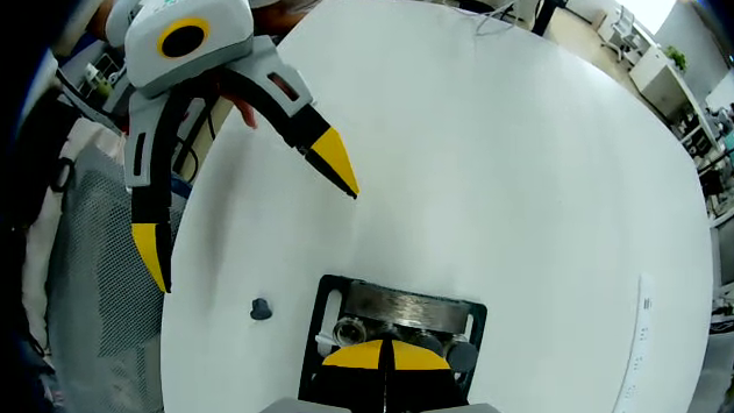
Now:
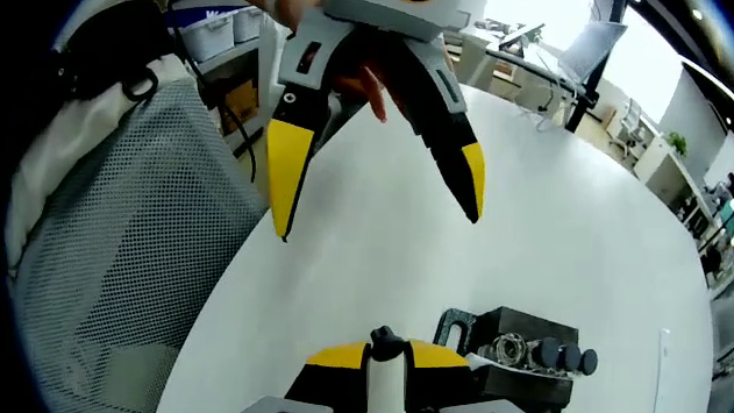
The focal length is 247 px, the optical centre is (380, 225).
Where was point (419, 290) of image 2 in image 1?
[301, 259]
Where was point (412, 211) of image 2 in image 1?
[296, 174]
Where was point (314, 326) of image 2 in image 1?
[227, 302]
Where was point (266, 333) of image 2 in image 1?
[201, 313]
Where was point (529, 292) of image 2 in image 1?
[431, 248]
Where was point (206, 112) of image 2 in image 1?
[113, 161]
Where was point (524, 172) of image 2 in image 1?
[447, 92]
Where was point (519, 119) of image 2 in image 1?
[457, 26]
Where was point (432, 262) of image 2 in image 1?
[313, 228]
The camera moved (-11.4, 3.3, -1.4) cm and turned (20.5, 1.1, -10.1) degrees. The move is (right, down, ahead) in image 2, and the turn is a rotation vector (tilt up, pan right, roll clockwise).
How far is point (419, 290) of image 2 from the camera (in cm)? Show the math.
Same point in image 1: (301, 259)
Lens distortion: small
With the camera's turn undone = (301, 259) rotated by (-20.5, -1.1, 10.1) degrees = (273, 341)
Parallax in x = 273 - 419 = -146 px
Pixels from centre = 273 - 380 = -107 px
Depth = (focal length * move right - pixels from centre * move ahead) / parallax = (247 * (-11.4) - (-107) * (-1.4)) / (-146) = (-2815.8 - 149.8) / (-146) = -2965.6 / (-146) = 20.3 cm
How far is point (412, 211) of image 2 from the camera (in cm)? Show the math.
Same point in image 1: (296, 174)
Lens distortion: small
With the camera's turn undone = (296, 174) rotated by (-20.5, -1.1, 10.1) degrees = (295, 249)
Parallax in x = 295 - 412 = -117 px
Pixels from centre = 295 - 380 = -85 px
Depth = (focal length * move right - pixels from centre * move ahead) / parallax = (247 * (-11.4) - (-85) * (-1.4)) / (-117) = (-2815.8 - 119) / (-117) = -2934.8 / (-117) = 25.1 cm
